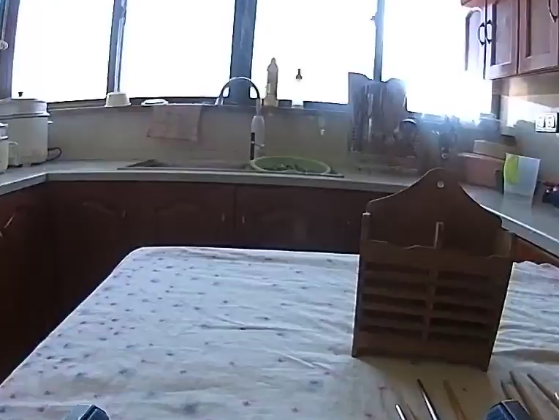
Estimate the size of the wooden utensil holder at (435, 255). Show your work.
Physical span ≈ 19.1 cm
Opposite edges: (425, 359), (445, 170)
Apparent span = √((445 − 425)² + (359 − 170)²) = 190 px
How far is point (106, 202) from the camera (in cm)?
147.0
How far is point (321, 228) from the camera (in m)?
1.530
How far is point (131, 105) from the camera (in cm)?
191.7
